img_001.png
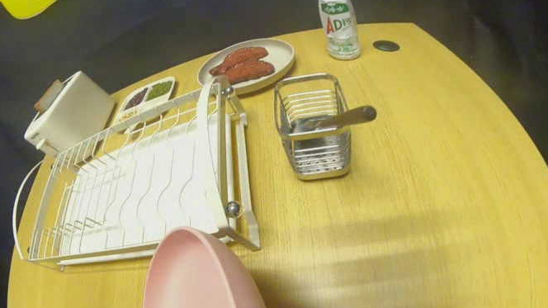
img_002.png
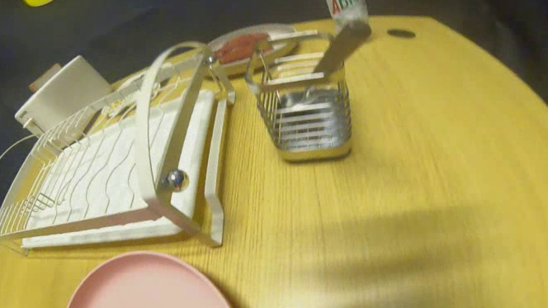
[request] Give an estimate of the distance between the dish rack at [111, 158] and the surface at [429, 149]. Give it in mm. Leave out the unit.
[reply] 399
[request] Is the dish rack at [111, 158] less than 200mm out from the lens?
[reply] No
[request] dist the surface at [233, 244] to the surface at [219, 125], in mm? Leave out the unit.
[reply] 155
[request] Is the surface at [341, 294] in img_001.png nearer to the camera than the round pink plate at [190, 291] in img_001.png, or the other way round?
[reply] round pink plate at [190, 291] in img_001.png
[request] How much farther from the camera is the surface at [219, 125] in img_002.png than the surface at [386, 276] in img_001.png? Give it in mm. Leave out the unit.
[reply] 74
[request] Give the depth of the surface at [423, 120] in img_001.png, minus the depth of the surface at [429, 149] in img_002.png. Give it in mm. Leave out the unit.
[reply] 119
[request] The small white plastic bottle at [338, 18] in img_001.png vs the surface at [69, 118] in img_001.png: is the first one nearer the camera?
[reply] Yes
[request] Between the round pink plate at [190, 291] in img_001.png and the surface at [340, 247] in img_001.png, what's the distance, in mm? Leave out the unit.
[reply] 159
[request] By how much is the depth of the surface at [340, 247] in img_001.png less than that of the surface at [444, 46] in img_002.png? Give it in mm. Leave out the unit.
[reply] 103
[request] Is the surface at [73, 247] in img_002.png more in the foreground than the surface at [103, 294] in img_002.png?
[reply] No
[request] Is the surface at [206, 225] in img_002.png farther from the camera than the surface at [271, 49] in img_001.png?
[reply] No
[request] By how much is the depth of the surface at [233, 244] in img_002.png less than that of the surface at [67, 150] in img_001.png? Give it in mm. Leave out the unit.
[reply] 219
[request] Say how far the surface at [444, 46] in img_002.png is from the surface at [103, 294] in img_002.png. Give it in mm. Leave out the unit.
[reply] 612
